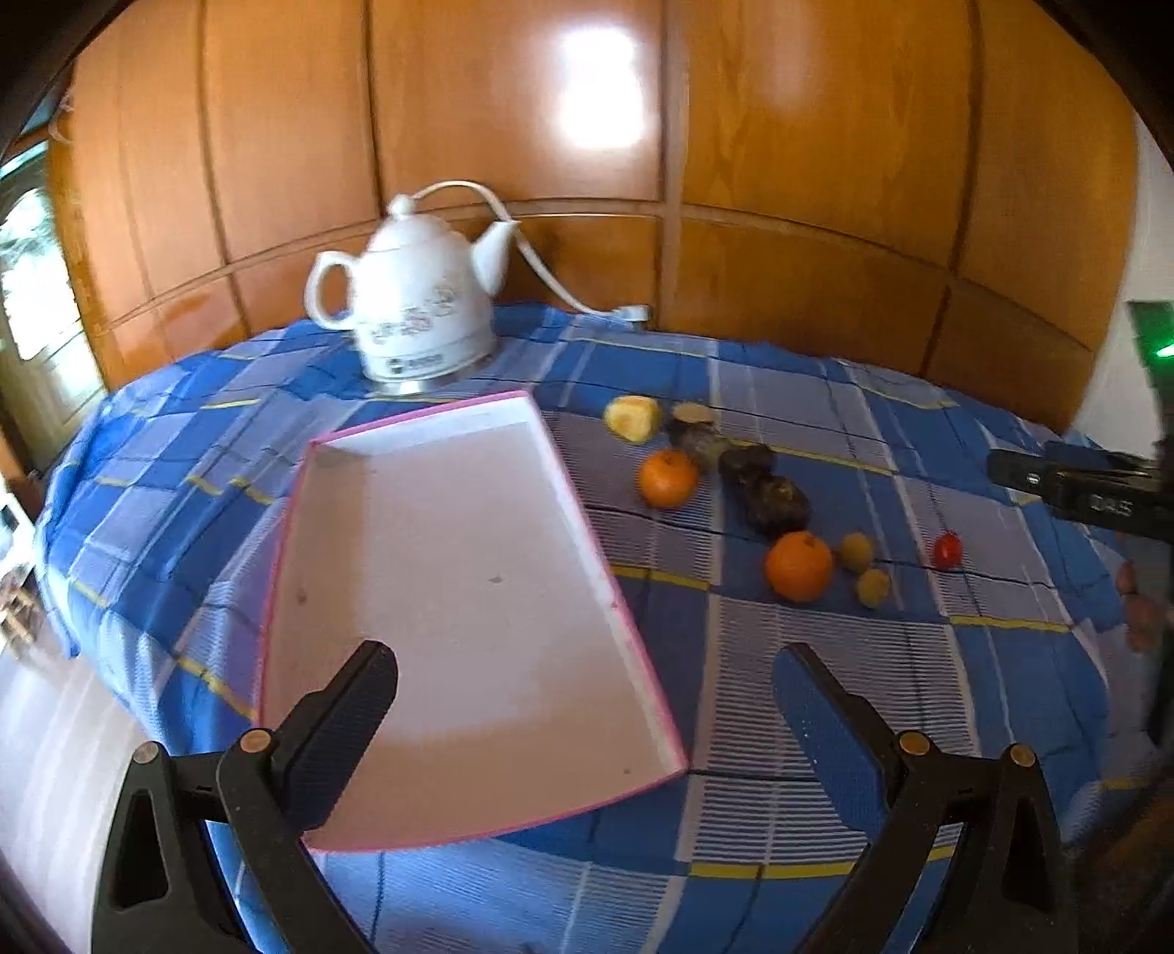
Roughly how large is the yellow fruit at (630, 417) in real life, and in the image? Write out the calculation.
True size ≈ 3.7 cm
Endpoints: (621, 437), (642, 396)
Size in pixels = √((642 − 621)² + (437 − 396)²) = 46 px
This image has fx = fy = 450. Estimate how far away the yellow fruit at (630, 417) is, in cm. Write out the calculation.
Distance = focal length × true size / size in pixels = 450 × 3.7 / 46 = 36.2 cm
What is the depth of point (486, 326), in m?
0.437
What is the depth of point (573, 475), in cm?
32.5
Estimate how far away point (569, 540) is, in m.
0.276
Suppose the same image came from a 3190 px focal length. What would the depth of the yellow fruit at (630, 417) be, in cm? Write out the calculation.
Distance = focal length × true size / size in pixels = 3190 × 3.7 / 46 = 256.6 cm
